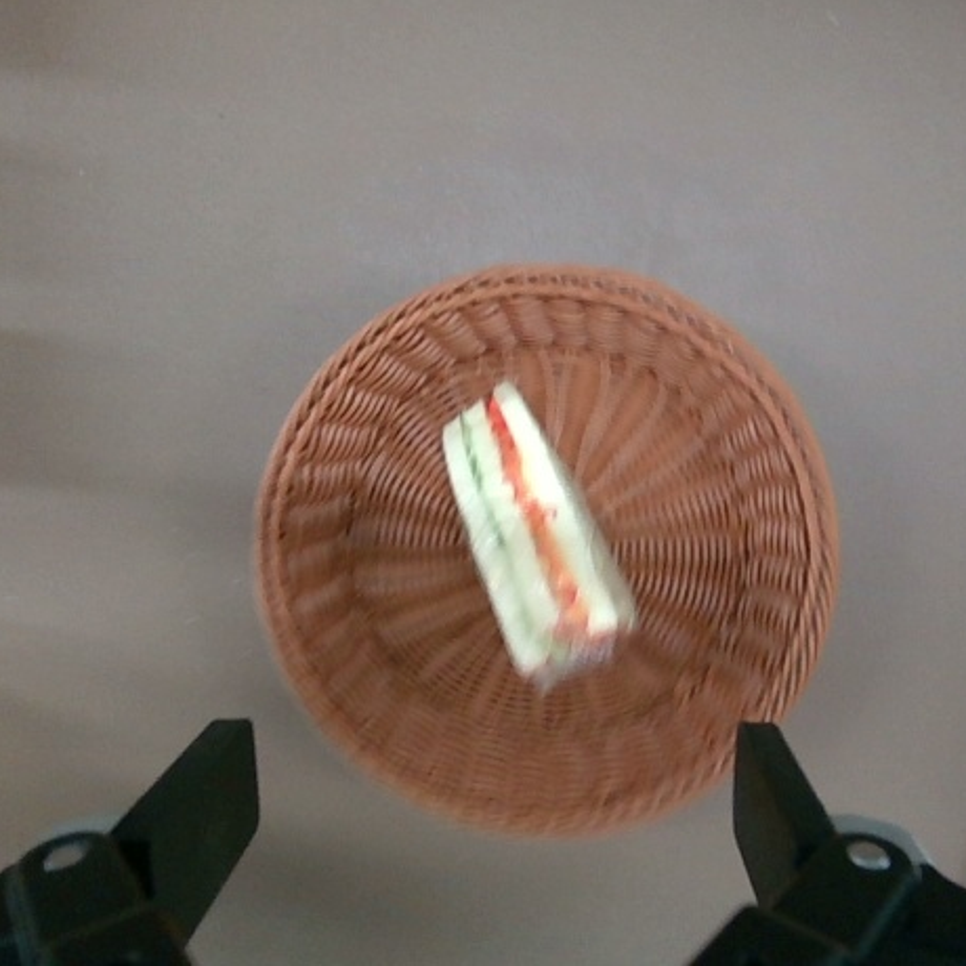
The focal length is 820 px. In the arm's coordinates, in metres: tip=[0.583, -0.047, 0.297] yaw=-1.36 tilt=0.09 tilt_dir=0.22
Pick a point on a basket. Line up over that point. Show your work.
Basket: at (727, 412)
Where the gripper would land: (532, 560)
Error right in the picture ~ 0.100 m
Error up in the picture ~ 0.064 m
Picture right, in the arm's axes = (cos(yaw), sin(yaw)) = (cos(-1.36), sin(-1.36)) = (0.209, -0.978)
Picture up, in the arm's axes = (-sin(yaw), cos(yaw)) = (0.978, 0.209)
Move = error right * picture right + error up * picture up = 0.100 * (0.209, -0.978) + 0.064 * (0.978, 0.209) = (0.083, -0.084) m
New position = tip + move = (0.583, -0.047) + (0.083, -0.084) = (0.666, -0.131) m
Length of the move = sqrt(0.083**2 + (-0.084)**2) = 0.118 m
Lined up to begin with (within 0.02 m)? 0.118 >= 0.02, so no
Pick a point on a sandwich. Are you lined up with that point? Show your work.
Sandwich: at (532, 530)
Where the gripper would land: (532, 560)
Error right in the picture ~ 0.000 m
Error up in the picture ~ 0.012 m
Picture right, in the arm's axes = (cos(yaw), sin(yaw)) = (cos(-1.36), sin(-1.36)) = (0.209, -0.978)
Picture up, in the arm's axes = (-sin(yaw), cos(yaw)) = (0.978, 0.209)
Move = error right * picture right + error up * picture up = 0.000 * (0.209, -0.978) + 0.012 * (0.978, 0.209) = (0.012, 0.003) m
New position = tip + move = (0.583, -0.047) + (0.012, 0.003) = (0.595, -0.044) m
Length of the move = sqrt(0.012**2 + 0.003**2) = 0.012 m
Lined up (within 0.02 m)? 0.012 < 0.02, so yes
